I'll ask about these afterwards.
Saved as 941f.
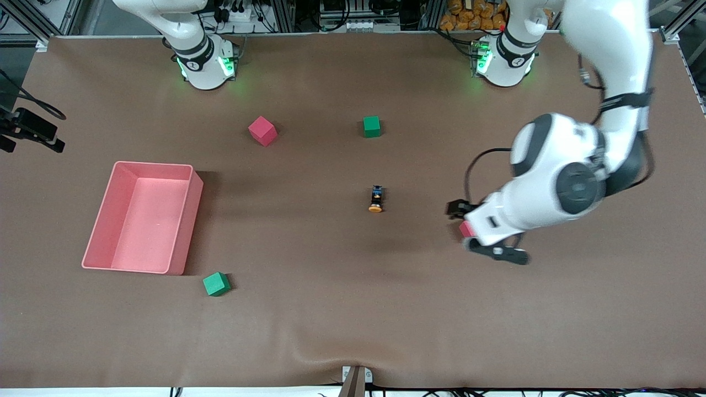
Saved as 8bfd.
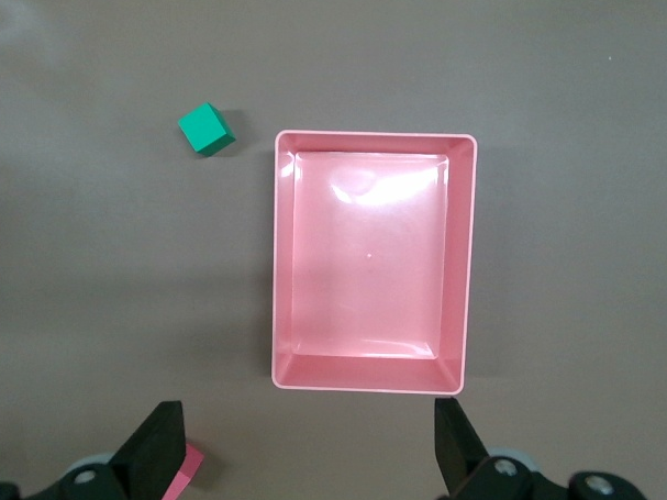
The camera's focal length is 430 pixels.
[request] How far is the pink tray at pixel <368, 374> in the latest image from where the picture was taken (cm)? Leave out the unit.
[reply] 57.5
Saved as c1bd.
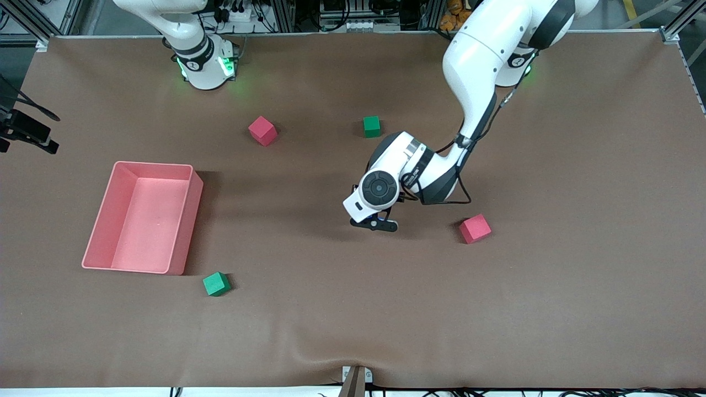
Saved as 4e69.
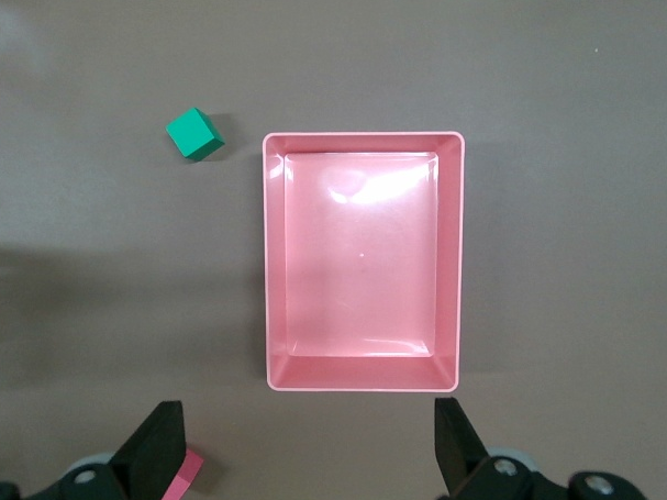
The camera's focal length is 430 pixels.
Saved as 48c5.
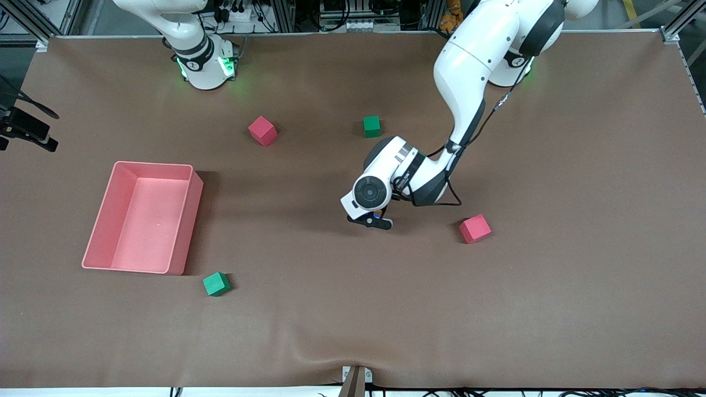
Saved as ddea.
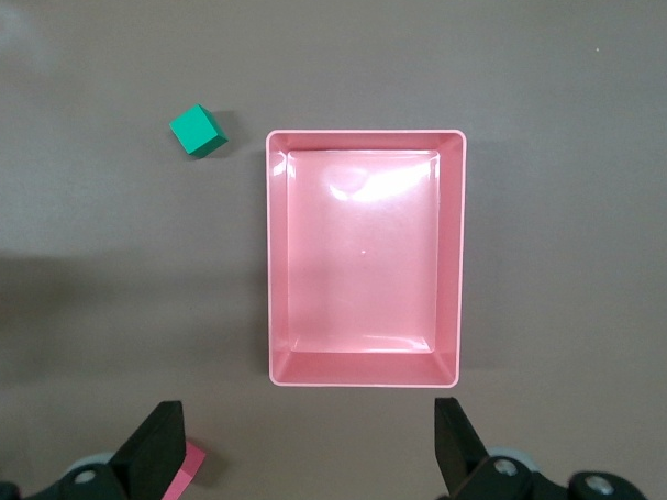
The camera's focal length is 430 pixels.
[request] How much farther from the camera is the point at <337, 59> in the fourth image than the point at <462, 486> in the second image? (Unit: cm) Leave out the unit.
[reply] 48.7
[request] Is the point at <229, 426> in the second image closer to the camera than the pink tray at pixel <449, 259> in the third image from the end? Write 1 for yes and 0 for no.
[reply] 0
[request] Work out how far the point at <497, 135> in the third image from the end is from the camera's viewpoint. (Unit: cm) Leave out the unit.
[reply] 59.2
